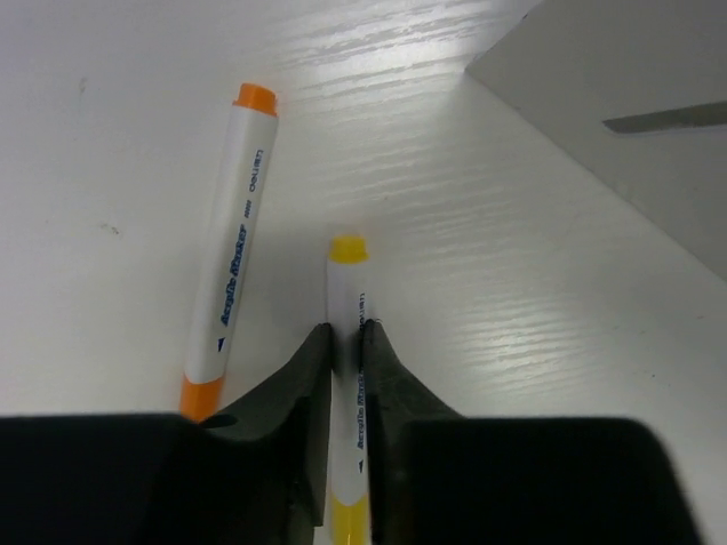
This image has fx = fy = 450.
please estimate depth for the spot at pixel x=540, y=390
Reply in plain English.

The camera is separated from the spot at pixel x=540, y=390 by 16.1 centimetres.

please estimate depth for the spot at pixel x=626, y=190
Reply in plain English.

The camera is separated from the spot at pixel x=626, y=190 by 13.6 centimetres.

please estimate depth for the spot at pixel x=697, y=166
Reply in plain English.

The camera is separated from the spot at pixel x=697, y=166 by 9.4 centimetres.

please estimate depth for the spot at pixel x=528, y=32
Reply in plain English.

The camera is separated from the spot at pixel x=528, y=32 by 9.1 centimetres.

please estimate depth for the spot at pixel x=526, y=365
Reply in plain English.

The camera is separated from the spot at pixel x=526, y=365 by 15.8 centimetres.

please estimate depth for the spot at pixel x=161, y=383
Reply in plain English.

The camera is separated from the spot at pixel x=161, y=383 by 15.9 centimetres.

